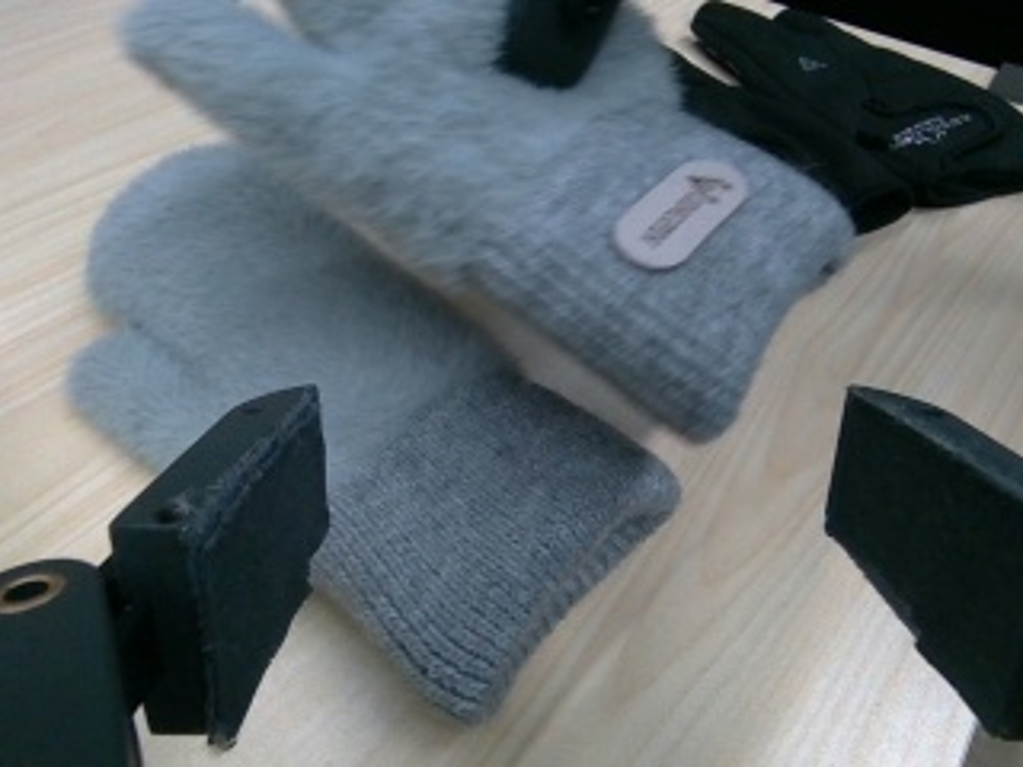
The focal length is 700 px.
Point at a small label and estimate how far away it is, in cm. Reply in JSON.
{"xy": [676, 215], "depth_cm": 15.0}
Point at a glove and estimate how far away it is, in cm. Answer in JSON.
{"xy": [497, 500], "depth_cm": 16.7}
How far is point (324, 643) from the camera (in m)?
0.172
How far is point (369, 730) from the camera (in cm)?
15.9
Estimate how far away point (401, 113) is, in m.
0.156
